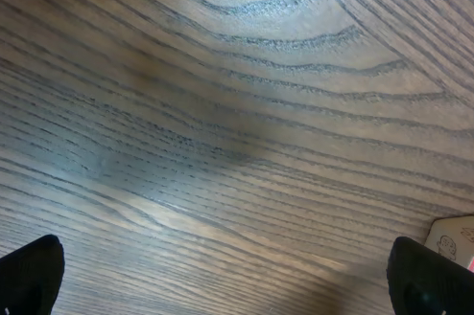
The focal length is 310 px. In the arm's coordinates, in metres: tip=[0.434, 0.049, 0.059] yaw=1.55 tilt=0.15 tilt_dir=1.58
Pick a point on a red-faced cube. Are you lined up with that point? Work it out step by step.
Red-faced cube: at (465, 241)
Going straight down, the gripper lands at: (199, 153)
Error right in the picture ≈ 0.155 m
Error up in the picture ≈ -0.059 m
Picture right, in the arm's axes = (cos(yaw), sin(yaw)) = (cos(1.55), sin(1.55)) = (0.021, 1.000)
Picture up, in the arm's axes = (-sin(yaw), cos(yaw)) = (-1.000, 0.021)
Move = error right × picture right + error up × picture up = 0.155 × (0.021, 1.000) + (-0.059) × (-1.000, 0.021) = (0.062, 0.154) m
New position = tip + move = (0.434, 0.049) + (0.062, 0.154) = (0.496, 0.203) m
Distance to move = √(0.062² + 0.154²) = 0.166 m
Lined up (within 0.02 m)? 0.166 ≥ 0.02, so no
